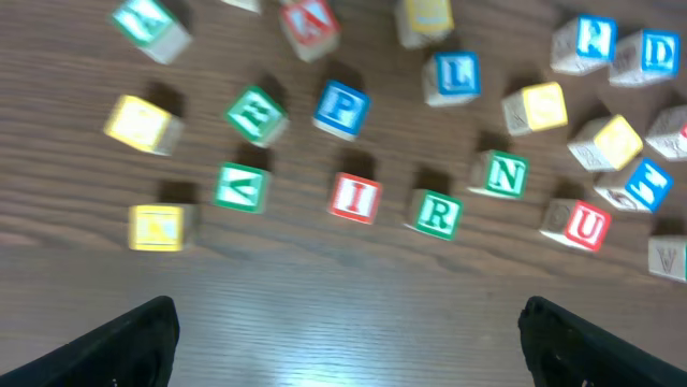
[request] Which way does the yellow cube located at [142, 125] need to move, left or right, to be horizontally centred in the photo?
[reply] Right.
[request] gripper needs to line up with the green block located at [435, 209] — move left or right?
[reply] Right.
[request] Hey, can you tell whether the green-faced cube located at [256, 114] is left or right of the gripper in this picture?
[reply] Left.
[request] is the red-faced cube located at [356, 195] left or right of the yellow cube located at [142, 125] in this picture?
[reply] Right.
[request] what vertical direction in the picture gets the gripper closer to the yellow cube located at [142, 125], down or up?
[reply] Up.
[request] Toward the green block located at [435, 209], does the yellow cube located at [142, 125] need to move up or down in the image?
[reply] Down.
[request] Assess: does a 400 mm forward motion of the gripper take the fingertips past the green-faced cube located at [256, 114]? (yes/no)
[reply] Yes.
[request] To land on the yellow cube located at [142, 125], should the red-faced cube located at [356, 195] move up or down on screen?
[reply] Up.
